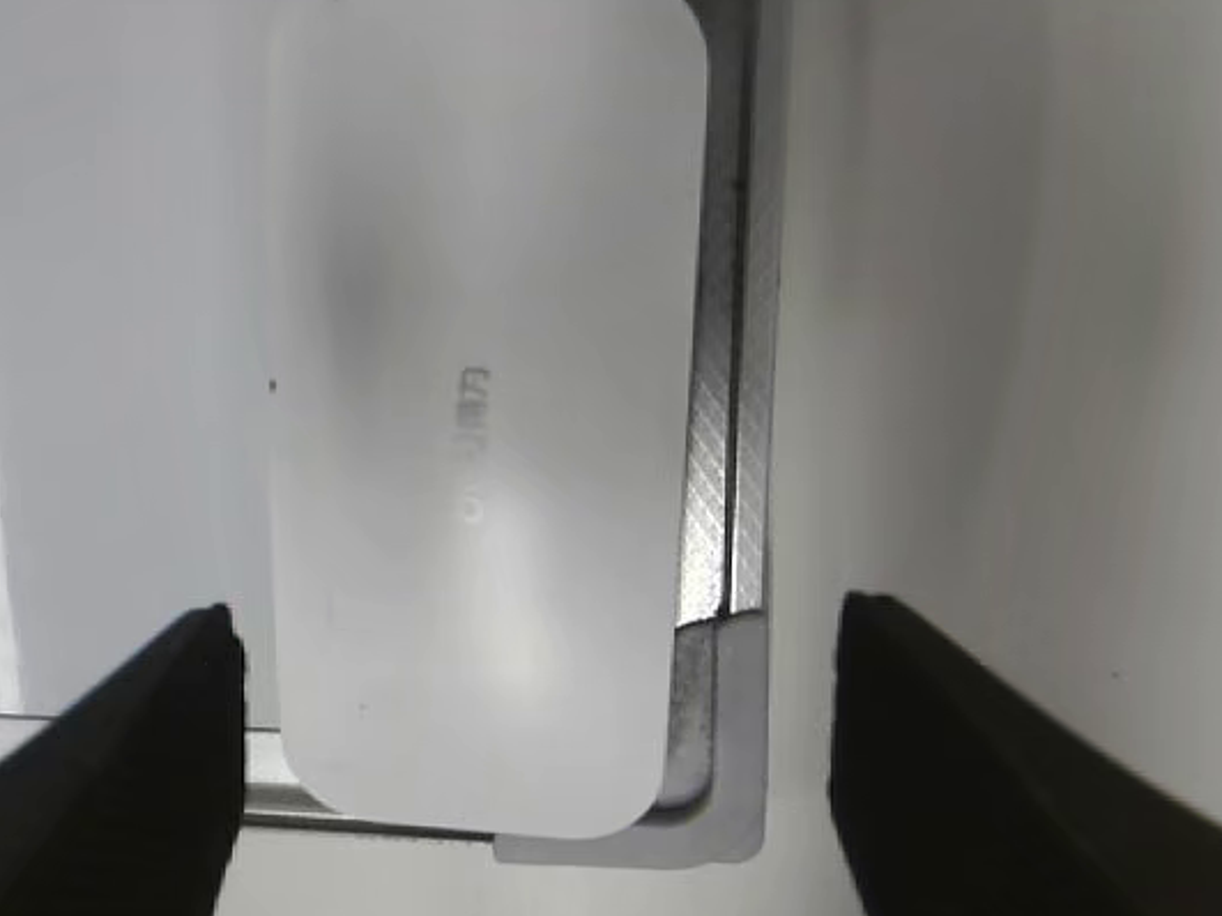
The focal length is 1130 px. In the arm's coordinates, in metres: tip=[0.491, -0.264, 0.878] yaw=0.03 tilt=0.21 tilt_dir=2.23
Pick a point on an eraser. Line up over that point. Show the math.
Eraser: pixel (482, 378)
Spot straight below the gripper: (567, 525)
Gap right in the picture ≈ -0.013 m
Gap up in the picture ≈ 0.022 m
Picture right, in the arm's axes = (cos(yaw), sin(yaw)) = (cos(0.03), sin(0.03)) = (1.000, 0.030)
Picture up, in the arm's axes = (-sin(yaw), cos(yaw)) = (-0.030, 1.000)
Move = gap right × picture right + gap up × picture up = -0.013 × (1.000, 0.030) + 0.022 × (-0.030, 1.000) = (-0.014, 0.022) m
Goal = tip + move = (0.491, -0.264) + (-0.014, 0.022) = (0.477, -0.242) m
Distance to move = √((-0.014)² + 0.022²) = 0.026 m
Lined up to begin with (within 0.02 m)? 0.026 ≥ 0.02, so no
